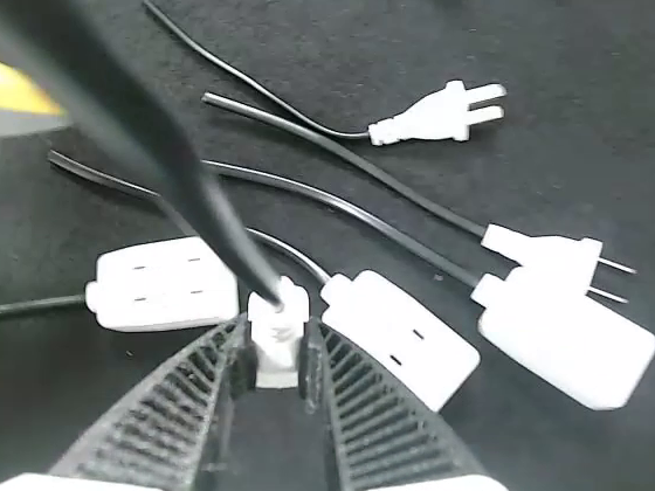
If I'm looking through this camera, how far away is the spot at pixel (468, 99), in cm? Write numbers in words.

twenty-two centimetres

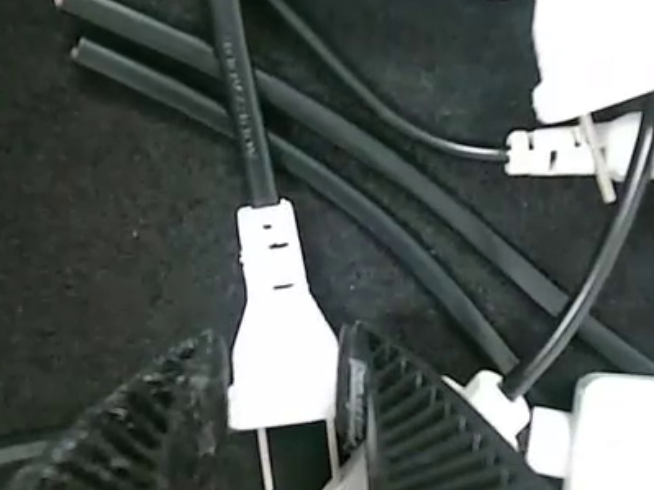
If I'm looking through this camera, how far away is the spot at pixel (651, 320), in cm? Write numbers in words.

fourteen centimetres

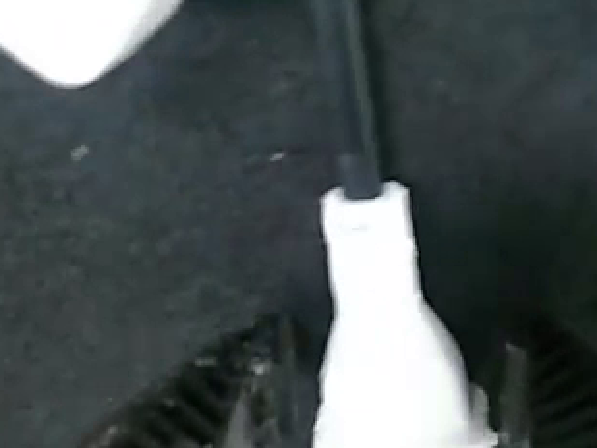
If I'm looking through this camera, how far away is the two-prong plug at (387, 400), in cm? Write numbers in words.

eleven centimetres

